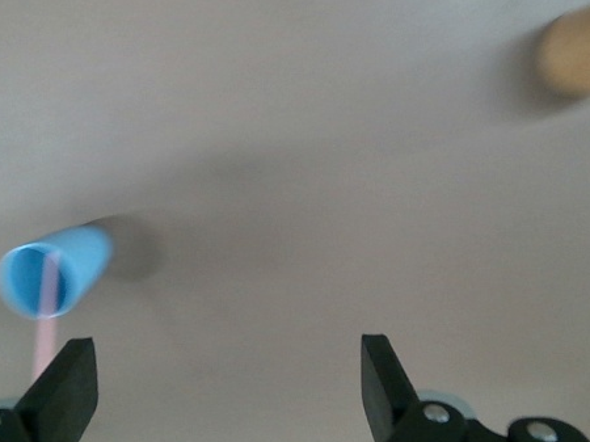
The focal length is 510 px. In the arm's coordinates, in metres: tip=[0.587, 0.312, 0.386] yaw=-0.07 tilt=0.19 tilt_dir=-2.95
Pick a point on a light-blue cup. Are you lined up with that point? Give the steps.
Light-blue cup: pixel (83, 247)
Where the gripper would land: (316, 162)
Offset right in the picture ≈ -0.239 m
Offset up in the picture ≈ -0.086 m
Picture right, in the arm's axes = (cos(yaw), sin(yaw)) = (cos(-0.07), sin(-0.07)) = (0.998, -0.070)
Picture up, in the arm's axes = (-sin(yaw), cos(yaw)) = (0.070, 0.998)
Move = offset right · picture right + offset up · picture up = -0.239 · (0.998, -0.070) + (-0.086) · (0.070, 0.998) = (-0.245, -0.069) m
Goal = tip + move = (0.587, 0.312) + (-0.245, -0.069) = (0.342, 0.243) m
Distance to move = √((-0.245)² + (-0.069)²) = 0.255 m
Lined up (within 0.02 m)? 0.255 ≥ 0.02, so no
